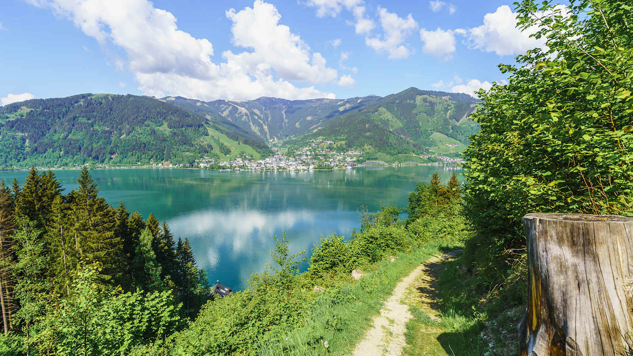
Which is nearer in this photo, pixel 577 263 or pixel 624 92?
pixel 577 263

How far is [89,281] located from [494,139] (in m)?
11.9

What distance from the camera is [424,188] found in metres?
43.3

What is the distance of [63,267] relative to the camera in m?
17.8

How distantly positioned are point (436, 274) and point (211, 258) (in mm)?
37785

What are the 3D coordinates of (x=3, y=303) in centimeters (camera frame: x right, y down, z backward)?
(-1953, 784, -1568)

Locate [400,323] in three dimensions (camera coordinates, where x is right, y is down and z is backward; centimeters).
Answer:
(227, 390, -674)

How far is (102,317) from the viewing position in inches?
321

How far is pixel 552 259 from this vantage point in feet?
6.41

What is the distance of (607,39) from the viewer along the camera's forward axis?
159 inches

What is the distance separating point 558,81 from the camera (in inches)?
149

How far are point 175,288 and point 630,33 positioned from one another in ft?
120

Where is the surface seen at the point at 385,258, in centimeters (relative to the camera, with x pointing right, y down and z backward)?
(379, 446, -1385)

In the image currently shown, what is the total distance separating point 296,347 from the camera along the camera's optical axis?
5.34 m

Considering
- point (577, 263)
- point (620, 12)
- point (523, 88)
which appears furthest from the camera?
point (523, 88)

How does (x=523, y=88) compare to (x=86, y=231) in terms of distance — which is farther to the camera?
(x=86, y=231)

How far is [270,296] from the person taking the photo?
361 inches

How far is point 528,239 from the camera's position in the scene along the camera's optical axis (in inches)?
84.6

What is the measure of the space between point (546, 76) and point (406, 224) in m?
34.5

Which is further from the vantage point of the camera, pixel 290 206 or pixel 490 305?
pixel 290 206

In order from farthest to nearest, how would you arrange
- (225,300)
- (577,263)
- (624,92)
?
(225,300) → (624,92) → (577,263)

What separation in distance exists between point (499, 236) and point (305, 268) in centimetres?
3067

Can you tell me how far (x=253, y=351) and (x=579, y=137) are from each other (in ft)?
24.5
